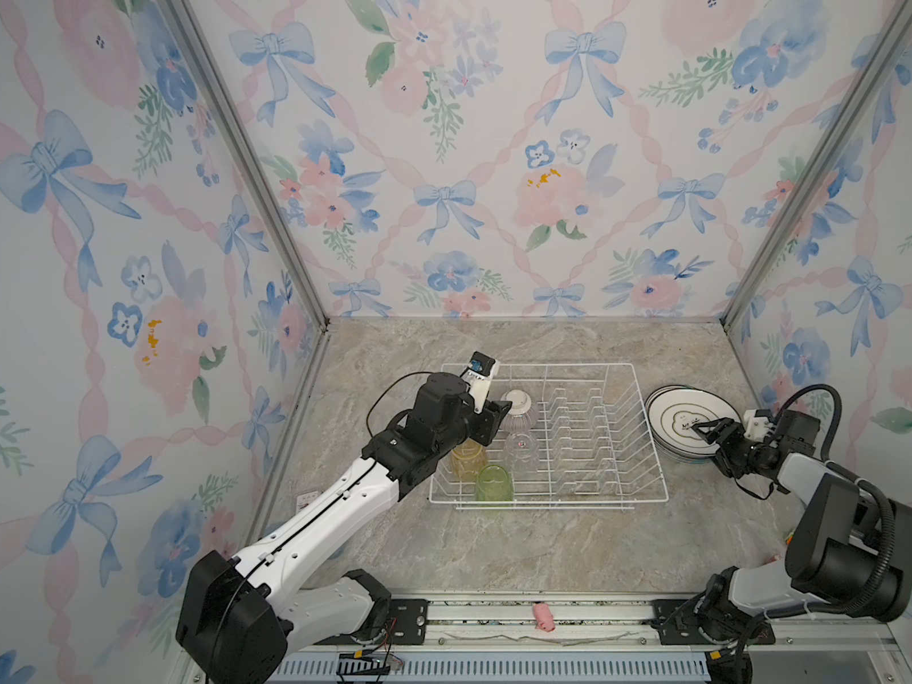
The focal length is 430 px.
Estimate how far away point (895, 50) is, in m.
0.729
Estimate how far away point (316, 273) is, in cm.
114.0
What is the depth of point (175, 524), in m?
0.706
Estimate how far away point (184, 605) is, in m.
0.418
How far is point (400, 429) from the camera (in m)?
0.606
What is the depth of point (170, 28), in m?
0.703
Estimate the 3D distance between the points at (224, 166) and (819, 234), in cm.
124.6
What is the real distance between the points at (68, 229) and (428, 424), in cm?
49.6
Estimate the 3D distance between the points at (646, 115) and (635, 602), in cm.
93.9
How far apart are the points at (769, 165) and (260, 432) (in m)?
1.264
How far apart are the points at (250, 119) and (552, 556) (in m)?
1.050
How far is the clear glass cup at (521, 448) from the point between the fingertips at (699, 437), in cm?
39.8
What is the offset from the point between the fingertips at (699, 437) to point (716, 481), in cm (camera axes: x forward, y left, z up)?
0.1, -3.8, -9.7
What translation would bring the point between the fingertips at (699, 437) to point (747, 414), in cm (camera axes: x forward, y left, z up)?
-4.4, -7.9, 5.5
